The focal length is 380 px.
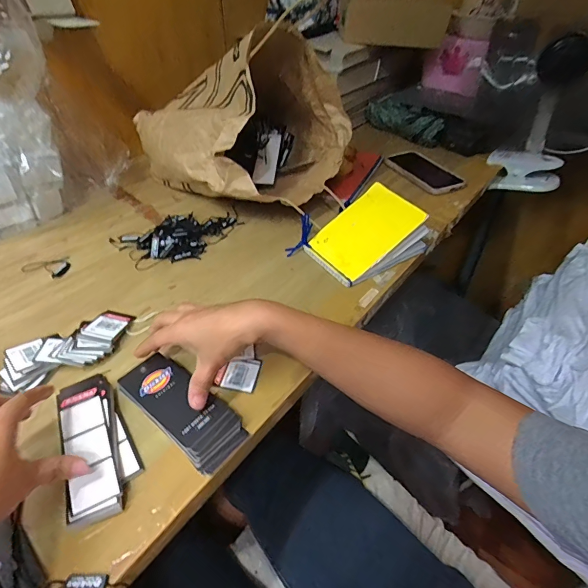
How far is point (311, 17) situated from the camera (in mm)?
812

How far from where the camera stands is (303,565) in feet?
1.509

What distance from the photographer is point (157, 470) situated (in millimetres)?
329

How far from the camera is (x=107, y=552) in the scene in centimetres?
28.4

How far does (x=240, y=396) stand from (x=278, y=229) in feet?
0.964

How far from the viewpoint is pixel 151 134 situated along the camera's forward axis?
0.622 m

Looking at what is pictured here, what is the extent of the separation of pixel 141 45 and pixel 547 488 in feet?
2.965

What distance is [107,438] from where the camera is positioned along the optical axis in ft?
1.089

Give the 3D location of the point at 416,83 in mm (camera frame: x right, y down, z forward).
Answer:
(311, -532, 968)

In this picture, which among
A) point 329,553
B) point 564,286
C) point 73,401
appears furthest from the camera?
point 564,286

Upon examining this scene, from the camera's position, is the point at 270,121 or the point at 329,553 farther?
the point at 270,121

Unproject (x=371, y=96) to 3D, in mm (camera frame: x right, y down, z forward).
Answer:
(177, -452, 875)

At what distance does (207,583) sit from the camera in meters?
0.429

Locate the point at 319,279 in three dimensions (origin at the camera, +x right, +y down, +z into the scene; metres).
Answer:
(0.034, -0.020, 0.519)

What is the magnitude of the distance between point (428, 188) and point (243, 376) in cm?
49.6

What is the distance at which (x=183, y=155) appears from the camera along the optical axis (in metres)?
0.568

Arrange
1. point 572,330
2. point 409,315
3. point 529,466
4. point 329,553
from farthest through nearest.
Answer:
1. point 409,315
2. point 572,330
3. point 329,553
4. point 529,466

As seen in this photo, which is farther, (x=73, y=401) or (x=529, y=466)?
(x=73, y=401)

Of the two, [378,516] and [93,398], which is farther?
[378,516]

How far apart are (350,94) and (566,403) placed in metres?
0.744

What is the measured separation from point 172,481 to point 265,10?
0.974 metres

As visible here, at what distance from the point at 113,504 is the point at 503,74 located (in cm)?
88.1

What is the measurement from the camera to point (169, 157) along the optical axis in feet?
1.961
